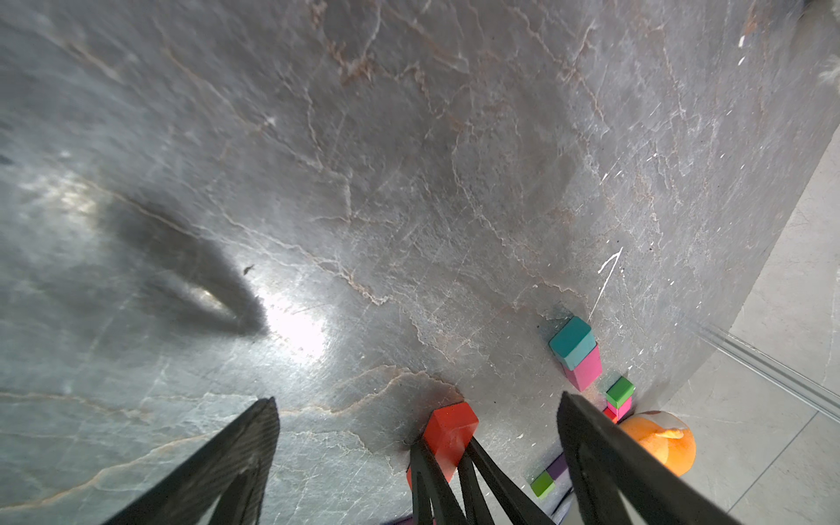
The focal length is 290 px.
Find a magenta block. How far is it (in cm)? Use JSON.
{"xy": [584, 374], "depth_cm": 24.8}
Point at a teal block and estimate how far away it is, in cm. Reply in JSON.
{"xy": [573, 343], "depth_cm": 21.4}
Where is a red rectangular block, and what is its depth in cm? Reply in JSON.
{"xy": [453, 421], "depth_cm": 18.1}
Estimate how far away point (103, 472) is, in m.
0.099
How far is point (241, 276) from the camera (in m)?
0.091
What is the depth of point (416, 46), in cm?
8.6
